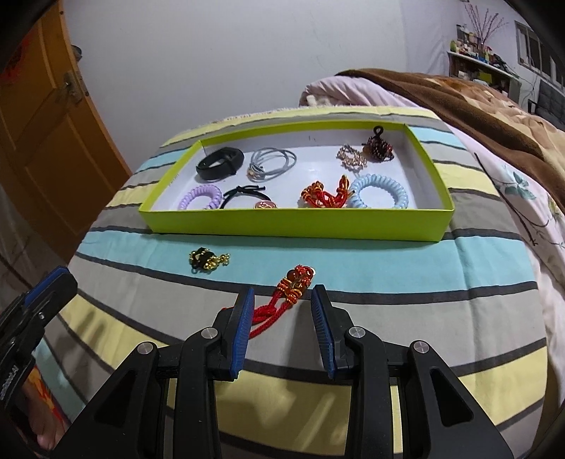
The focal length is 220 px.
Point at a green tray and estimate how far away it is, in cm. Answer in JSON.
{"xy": [283, 226], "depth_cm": 15.7}
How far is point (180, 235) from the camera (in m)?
0.20
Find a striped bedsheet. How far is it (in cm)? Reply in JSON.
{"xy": [388, 311], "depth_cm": 11.7}
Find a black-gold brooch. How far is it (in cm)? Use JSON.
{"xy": [207, 261], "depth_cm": 16.3}
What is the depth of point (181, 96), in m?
0.93
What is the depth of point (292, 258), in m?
0.16
